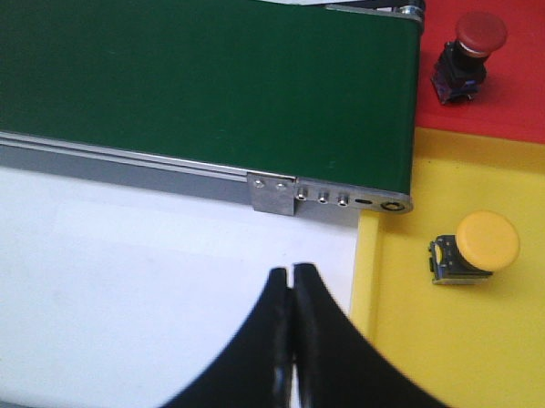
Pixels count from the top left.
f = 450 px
Given the yellow tray at (497, 343) and the yellow-capped button, the object more distant from the gripper's fingertips is the yellow tray.
To line up with the gripper, the red plastic tray at (529, 100) should be shifted sideways, as seen in the image, to the left.
the red plastic tray at (529, 100) is the destination; in depth from the camera, the yellow-capped button goes farther
For the red plastic tray at (529, 100) versus the yellow tray at (497, 343) in the camera frame, the vertical direction is up.
